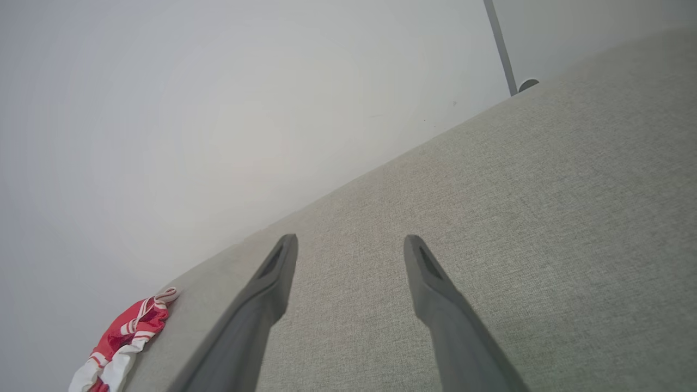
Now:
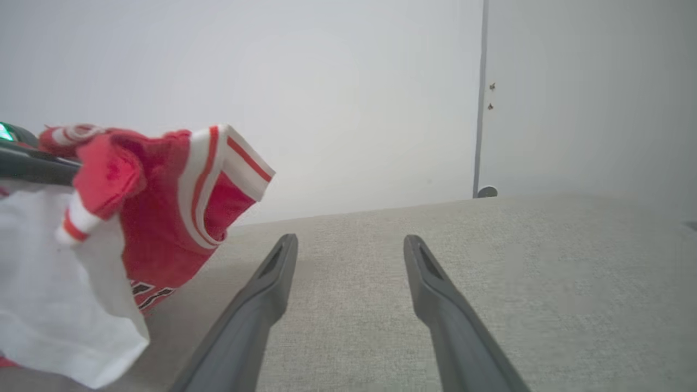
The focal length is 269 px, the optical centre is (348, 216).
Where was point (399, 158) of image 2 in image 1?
[420, 90]
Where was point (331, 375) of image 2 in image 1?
[406, 290]
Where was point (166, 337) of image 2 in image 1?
hidden
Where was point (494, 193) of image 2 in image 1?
[535, 82]
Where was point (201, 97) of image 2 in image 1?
[225, 113]
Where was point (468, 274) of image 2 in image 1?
[511, 171]
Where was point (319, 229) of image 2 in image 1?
[363, 185]
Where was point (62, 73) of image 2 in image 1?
[117, 141]
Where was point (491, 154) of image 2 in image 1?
[518, 44]
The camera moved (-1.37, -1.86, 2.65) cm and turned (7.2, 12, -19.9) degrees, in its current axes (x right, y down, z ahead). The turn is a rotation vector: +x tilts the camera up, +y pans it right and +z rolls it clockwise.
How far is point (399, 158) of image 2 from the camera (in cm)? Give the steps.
Same point in image 1: (420, 90)
Lens distortion: small
Without the rotation = (420, 90) rotated by (-7.2, -12, 19.9) degrees = (391, 153)
Parallax in x = 391 - 399 = -8 px, too small to triangulate
Estimated depth ~ 56.5 cm
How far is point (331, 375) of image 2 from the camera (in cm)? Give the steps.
Same point in image 1: (406, 290)
Lens distortion: small
Without the rotation = (406, 290) rotated by (-7.2, -12, 19.9) degrees = (316, 332)
Parallax in y = 332 - 375 = -43 px
Pixels from centre = 332 - 216 = 116 px
Depth = (focal length * move down - pixels from centre * move ahead) / parallax = (269 * (-1.86) - 116 * 2.65) / (-43) = (-500.34 - 307.4) / (-43) = -807.74 / (-43) = 18.8 cm
